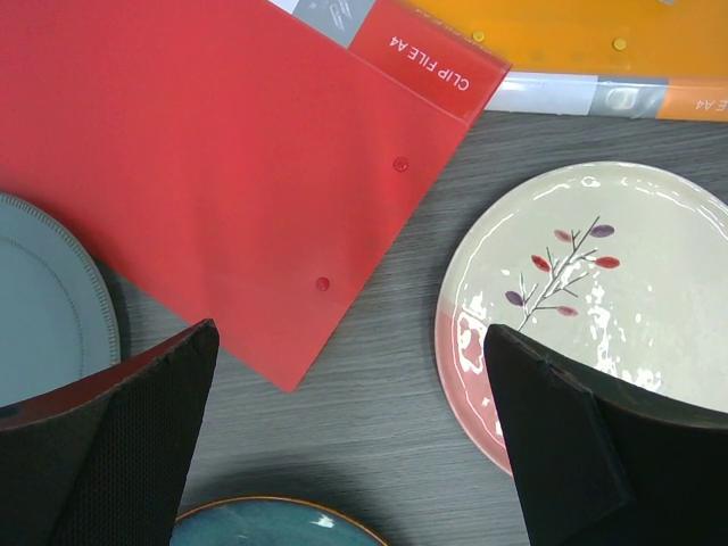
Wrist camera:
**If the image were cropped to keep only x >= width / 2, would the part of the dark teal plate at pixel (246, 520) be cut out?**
Yes

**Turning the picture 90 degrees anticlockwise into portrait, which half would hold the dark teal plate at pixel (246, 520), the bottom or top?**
Bottom

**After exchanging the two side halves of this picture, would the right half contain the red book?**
Yes

